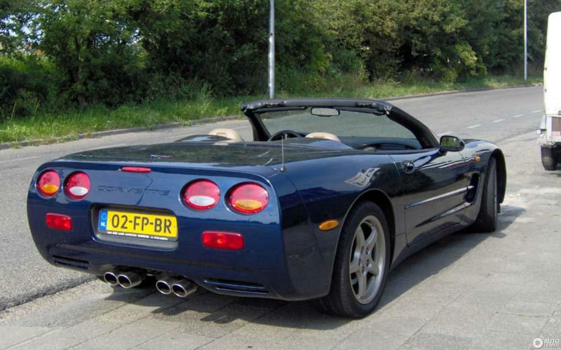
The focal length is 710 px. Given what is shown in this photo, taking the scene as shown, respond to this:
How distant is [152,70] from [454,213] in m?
21.0

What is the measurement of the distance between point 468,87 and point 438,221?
3737 centimetres

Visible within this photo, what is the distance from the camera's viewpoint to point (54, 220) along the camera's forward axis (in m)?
4.12

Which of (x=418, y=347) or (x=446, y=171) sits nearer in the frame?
(x=418, y=347)

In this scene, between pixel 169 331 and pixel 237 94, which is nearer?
pixel 169 331

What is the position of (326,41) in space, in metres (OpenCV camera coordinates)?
(2.29, -6.57, 34.91)

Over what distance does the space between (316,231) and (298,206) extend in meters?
0.18

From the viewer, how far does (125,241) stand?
391 centimetres

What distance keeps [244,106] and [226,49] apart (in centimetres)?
2260

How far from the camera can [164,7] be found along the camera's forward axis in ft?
72.2

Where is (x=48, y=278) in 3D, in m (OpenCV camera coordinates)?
(-1.67, 0.74, 5.09)

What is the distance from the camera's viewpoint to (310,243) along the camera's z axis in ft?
12.2

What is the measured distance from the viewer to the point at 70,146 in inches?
589

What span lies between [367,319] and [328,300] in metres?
0.30

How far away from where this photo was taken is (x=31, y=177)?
1036 centimetres

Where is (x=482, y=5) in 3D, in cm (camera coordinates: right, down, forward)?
(1233, -1037, 4338)

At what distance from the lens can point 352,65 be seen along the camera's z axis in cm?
3628

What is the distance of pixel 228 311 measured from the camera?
436cm

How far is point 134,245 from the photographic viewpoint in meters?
3.87

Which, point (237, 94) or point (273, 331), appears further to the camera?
point (237, 94)

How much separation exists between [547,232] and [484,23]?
40.7 metres

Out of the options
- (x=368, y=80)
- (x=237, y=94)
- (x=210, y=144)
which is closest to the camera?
(x=210, y=144)

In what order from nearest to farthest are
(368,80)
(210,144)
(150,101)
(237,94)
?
1. (210,144)
2. (150,101)
3. (237,94)
4. (368,80)
